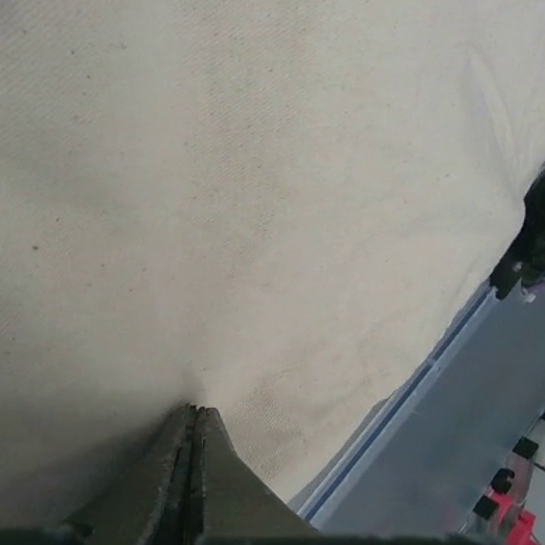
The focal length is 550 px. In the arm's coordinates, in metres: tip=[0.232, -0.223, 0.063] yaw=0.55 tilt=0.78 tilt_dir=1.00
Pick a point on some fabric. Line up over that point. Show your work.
Fabric: at (74, 206)
Where the gripper would land: (196, 411)
Error right in the picture ≈ -0.027 m
Error up in the picture ≈ 0.062 m
Picture right, in the arm's axes = (cos(yaw), sin(yaw)) = (cos(0.55), sin(0.55)) = (0.853, 0.523)
Picture up, in the arm's axes = (-sin(yaw), cos(yaw)) = (-0.523, 0.853)
Move = error right × picture right + error up × picture up = -0.027 × (0.853, 0.523) + 0.062 × (-0.523, 0.853) = (-0.055, 0.039) m
Goal = tip + move = (0.232, -0.223) + (-0.055, 0.039) = (0.177, -0.184) m
Length of the move = √((-0.055)² + 0.039²) = 0.067 m
Already lined up (within 0.02 m)? 0.067 ≥ 0.02, so no
